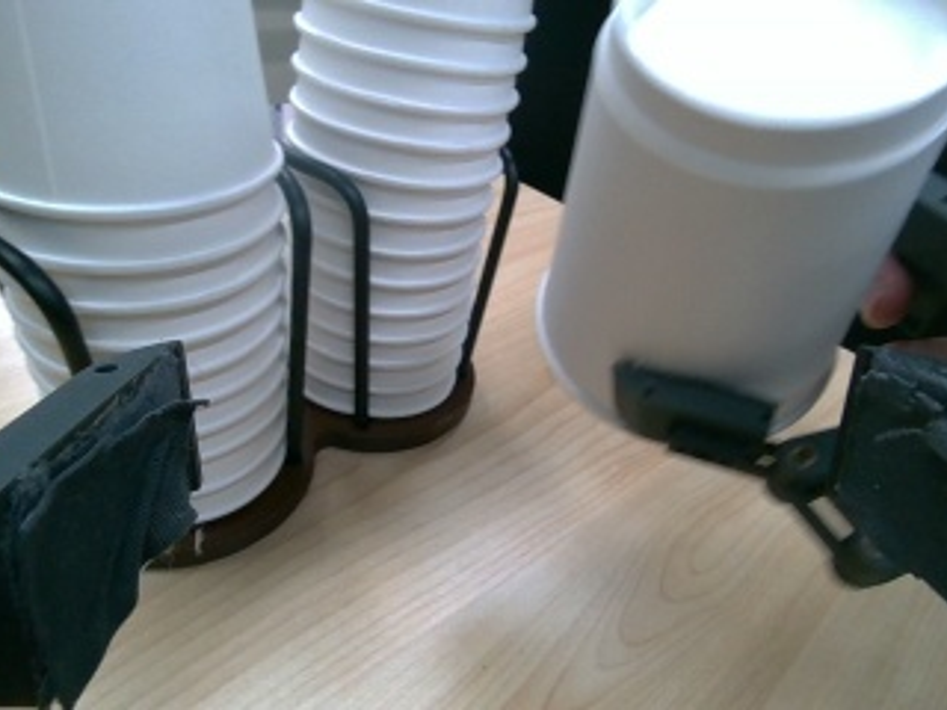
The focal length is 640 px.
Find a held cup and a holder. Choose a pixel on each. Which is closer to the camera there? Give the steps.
Held cup: at (741, 223), depth ≈ 13.1 cm
Holder: at (329, 424), depth ≈ 29.4 cm
Compare the depths: 13.1 < 29.4
Closer to the camera: held cup
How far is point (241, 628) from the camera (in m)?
0.224
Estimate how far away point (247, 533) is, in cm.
24.6
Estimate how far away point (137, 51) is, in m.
0.149
